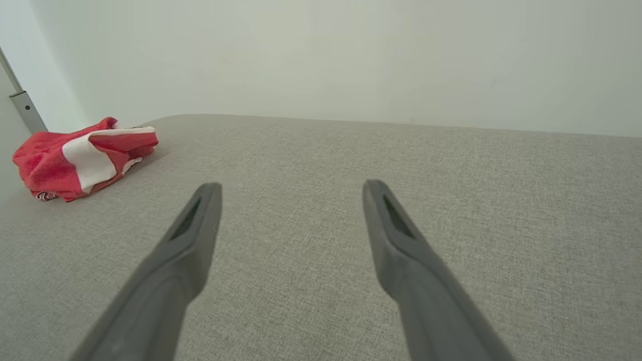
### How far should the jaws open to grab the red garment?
6.7 cm

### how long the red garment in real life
15.9 cm

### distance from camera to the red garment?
36.6 cm

